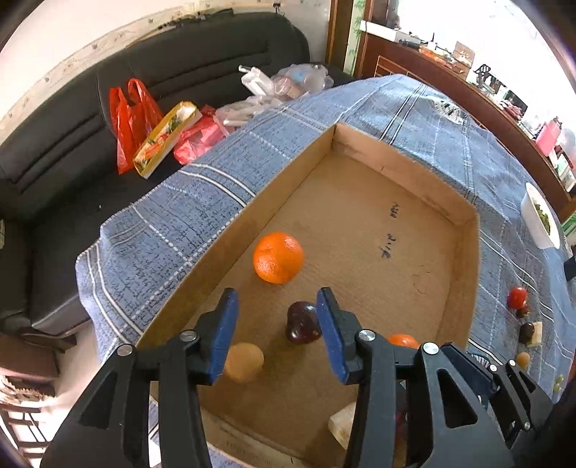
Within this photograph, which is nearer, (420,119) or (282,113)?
(282,113)

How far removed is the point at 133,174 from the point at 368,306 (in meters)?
0.875

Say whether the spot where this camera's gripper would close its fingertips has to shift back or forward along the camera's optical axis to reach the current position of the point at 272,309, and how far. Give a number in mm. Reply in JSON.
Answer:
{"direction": "forward", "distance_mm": 29}

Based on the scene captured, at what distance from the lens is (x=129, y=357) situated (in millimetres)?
59

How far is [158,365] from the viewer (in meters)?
0.064

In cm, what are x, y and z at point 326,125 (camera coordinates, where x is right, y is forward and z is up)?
(6.8, 27.1, 15.0)

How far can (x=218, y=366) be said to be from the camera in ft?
0.233

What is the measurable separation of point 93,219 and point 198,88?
67.7 cm

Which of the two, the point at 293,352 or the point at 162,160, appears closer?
the point at 293,352

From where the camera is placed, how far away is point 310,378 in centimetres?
13.5

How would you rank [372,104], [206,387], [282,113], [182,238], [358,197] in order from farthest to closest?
[372,104], [282,113], [358,197], [182,238], [206,387]

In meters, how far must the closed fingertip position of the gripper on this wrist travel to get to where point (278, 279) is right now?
0.023

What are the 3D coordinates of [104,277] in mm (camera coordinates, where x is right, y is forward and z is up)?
(-147, 145, -35)

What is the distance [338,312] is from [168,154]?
0.770m

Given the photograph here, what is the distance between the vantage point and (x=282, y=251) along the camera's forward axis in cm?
15.0

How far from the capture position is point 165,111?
28.35 inches

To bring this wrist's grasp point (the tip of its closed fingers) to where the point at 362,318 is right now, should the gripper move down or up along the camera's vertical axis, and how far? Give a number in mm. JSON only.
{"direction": "down", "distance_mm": 30}

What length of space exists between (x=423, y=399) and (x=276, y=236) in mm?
130

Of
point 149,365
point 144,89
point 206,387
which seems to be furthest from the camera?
point 144,89

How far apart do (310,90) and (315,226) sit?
0.777 metres

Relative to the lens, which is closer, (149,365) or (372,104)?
(149,365)

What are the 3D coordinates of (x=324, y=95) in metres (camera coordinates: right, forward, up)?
(0.080, 0.318, 0.238)

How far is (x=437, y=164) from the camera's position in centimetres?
26.1

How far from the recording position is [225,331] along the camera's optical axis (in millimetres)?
87

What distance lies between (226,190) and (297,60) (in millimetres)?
1125

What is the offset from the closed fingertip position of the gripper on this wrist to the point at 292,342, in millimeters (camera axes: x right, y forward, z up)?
(11, 6, -36)

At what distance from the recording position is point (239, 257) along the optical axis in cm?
17.9
